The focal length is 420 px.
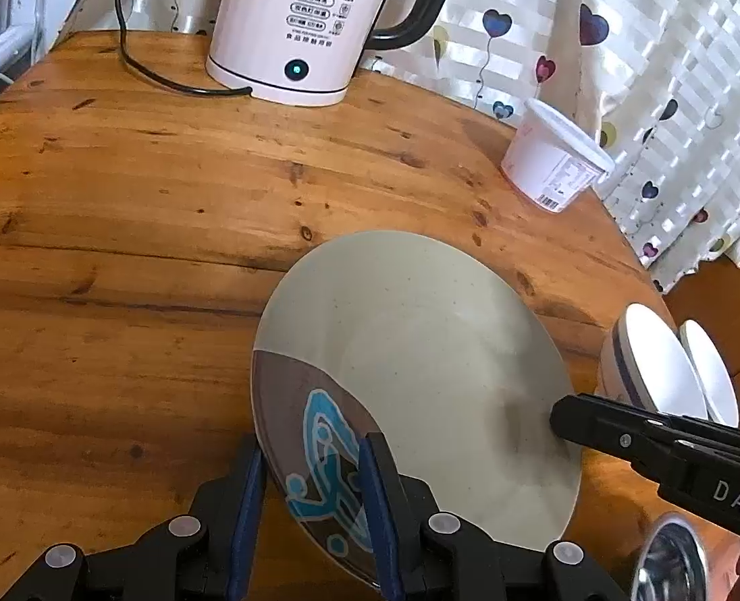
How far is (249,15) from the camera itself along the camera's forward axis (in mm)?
278

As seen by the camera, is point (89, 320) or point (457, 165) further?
point (457, 165)

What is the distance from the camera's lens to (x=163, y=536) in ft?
0.207

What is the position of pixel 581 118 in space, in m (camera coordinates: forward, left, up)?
(0.557, -0.345, 0.293)

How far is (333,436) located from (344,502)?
0.85 inches

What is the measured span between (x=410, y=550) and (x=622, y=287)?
448mm

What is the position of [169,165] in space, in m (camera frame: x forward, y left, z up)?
(0.234, 0.124, 0.090)

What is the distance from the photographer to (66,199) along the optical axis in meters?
0.186

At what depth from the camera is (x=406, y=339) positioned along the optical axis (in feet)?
0.560

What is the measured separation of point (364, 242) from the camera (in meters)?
0.172

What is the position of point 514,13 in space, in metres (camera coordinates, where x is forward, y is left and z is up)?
(0.480, -0.230, 0.424)

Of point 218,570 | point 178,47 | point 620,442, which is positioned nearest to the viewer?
point 218,570

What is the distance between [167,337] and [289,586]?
0.118 meters

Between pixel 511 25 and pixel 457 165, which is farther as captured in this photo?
pixel 511 25

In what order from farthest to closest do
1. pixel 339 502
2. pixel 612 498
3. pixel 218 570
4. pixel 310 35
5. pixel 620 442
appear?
pixel 310 35 > pixel 612 498 > pixel 620 442 > pixel 339 502 > pixel 218 570

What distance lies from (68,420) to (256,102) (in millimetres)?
299

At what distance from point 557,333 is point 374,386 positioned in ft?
0.655

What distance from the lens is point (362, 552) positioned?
0.102 metres

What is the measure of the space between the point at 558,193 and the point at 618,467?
279mm

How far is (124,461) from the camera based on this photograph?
0.420 ft

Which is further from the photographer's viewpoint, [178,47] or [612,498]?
[178,47]

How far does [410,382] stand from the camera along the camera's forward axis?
16.2 cm

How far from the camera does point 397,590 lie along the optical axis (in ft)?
0.203
